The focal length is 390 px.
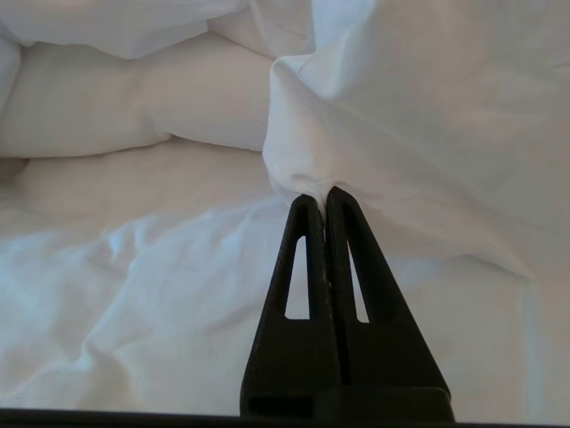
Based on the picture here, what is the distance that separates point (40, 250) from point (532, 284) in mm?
282

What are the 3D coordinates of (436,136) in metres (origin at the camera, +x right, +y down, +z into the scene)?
(0.054, -0.028, 0.138)

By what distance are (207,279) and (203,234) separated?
0.116 ft

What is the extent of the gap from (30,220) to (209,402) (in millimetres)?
190

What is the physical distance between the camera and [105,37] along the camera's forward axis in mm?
221

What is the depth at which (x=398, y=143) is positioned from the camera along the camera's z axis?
142 millimetres

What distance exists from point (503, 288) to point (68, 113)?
0.940 feet

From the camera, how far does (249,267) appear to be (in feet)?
0.70

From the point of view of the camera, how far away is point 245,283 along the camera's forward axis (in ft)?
0.68

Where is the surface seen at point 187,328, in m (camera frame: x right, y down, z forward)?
(-0.049, 0.057, 0.191)

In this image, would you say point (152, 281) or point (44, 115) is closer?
point (152, 281)

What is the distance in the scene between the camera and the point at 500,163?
0.462ft

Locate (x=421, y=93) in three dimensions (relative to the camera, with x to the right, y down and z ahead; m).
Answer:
(0.046, -0.041, 0.130)

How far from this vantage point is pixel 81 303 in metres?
0.21

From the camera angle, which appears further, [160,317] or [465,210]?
[160,317]

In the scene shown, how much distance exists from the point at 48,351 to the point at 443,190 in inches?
7.86

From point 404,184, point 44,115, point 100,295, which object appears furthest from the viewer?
point 44,115

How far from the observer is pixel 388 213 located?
15.4 centimetres

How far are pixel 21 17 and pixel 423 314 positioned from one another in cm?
25.3

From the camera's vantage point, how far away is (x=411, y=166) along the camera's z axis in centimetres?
14.7

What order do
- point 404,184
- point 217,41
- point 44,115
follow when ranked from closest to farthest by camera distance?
1. point 404,184
2. point 217,41
3. point 44,115

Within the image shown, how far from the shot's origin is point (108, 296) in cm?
21.3

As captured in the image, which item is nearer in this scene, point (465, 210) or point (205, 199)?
point (465, 210)
